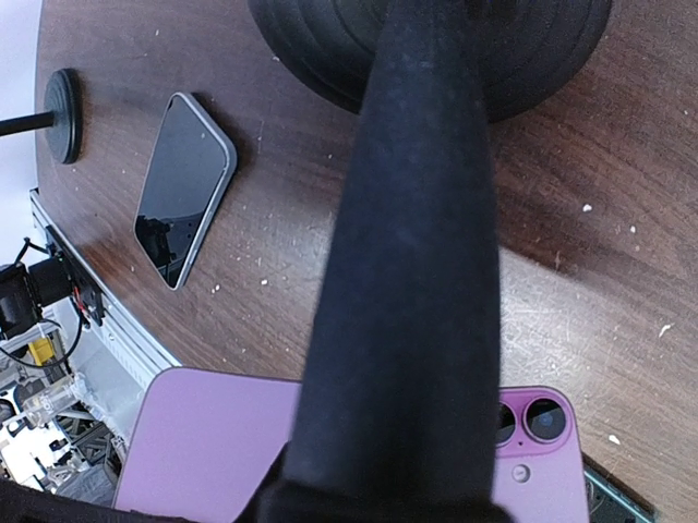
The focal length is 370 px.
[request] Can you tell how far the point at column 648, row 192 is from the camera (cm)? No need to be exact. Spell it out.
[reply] Eleven centimetres
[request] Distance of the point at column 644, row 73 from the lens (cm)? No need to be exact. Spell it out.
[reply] Ten centimetres
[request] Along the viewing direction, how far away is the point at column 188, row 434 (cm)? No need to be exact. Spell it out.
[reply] Ten centimetres
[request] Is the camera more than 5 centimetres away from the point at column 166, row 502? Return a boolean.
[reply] True
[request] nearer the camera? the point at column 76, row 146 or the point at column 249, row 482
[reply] The point at column 249, row 482
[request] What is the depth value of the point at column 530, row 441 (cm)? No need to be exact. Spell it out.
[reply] Ten centimetres
